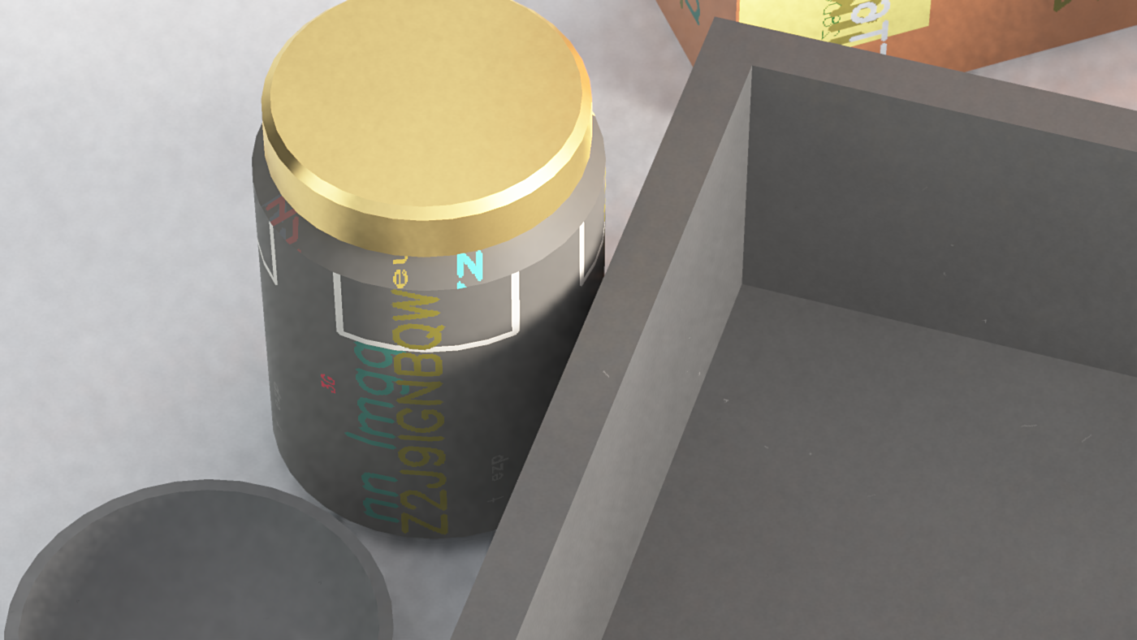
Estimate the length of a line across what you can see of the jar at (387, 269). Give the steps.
Actual span ≈ 7.3 cm
Endpoints: (260, 269), (604, 269)
Span in the image = 604 - 260 = 344 px
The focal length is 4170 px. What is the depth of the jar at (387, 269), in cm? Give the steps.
Depth = focal length · actual span / span in the image = 4170 · 7.3 / 344 = 88.5 cm
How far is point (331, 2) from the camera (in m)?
1.04
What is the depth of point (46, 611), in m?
0.89
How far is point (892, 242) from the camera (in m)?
0.95
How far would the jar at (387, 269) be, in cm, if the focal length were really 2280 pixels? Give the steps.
Depth = focal length · actual span / span in the image = 2280 · 7.3 / 344 = 48.4 cm
